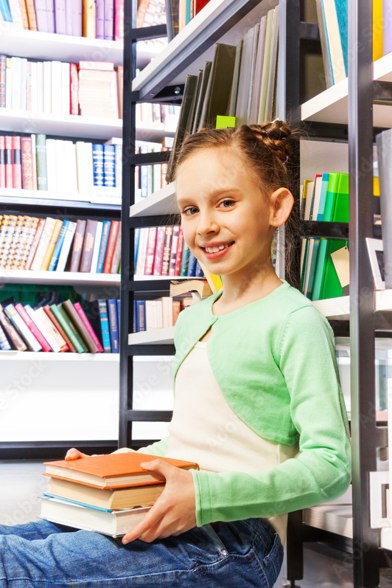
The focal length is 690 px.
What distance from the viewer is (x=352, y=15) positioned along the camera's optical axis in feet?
3.28

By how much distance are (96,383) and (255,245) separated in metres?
2.28

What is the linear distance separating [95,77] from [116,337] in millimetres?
1164

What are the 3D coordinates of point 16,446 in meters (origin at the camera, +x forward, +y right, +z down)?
(2.82, -0.73, 0.62)

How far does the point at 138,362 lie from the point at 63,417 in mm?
428

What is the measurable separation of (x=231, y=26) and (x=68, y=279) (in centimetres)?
146

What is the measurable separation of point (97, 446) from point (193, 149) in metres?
2.11

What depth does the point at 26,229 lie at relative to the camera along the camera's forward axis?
2.87m

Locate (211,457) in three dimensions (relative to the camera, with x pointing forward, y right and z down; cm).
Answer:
(97, 2, 23)

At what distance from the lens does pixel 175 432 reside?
3.42 feet

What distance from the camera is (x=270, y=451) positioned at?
3.11ft

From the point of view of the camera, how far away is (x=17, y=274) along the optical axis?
2781 millimetres

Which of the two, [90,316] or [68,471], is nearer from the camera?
[68,471]

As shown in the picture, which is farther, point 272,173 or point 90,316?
point 90,316

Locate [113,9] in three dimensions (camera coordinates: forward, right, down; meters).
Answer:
(3.10, -0.38, -1.29)

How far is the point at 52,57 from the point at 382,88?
95.9 inches

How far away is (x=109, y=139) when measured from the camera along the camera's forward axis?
3.18 meters

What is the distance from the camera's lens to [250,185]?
1.03 meters

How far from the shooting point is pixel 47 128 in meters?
3.05

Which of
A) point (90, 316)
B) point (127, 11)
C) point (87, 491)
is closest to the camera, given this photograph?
point (87, 491)

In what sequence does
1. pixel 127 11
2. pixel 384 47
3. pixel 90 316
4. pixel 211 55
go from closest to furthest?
pixel 384 47 < pixel 211 55 < pixel 127 11 < pixel 90 316

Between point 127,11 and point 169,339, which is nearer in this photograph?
point 169,339

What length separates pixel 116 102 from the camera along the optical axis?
3.07 meters
